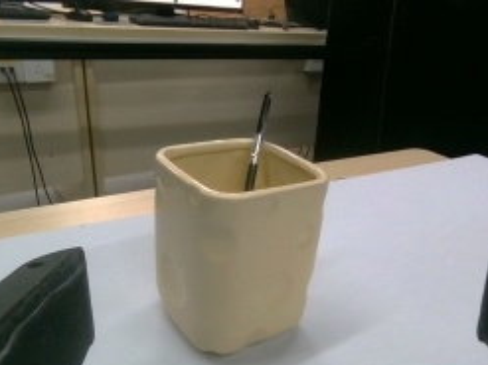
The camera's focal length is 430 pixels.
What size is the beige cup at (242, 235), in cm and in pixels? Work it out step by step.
Real size ≈ 13.3 cm
Opposite edges: (242, 139), (242, 348)
Size in pixels = 348 - 139 = 209 px
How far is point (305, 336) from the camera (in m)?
0.284
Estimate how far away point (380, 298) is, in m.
0.327
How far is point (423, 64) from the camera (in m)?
1.305
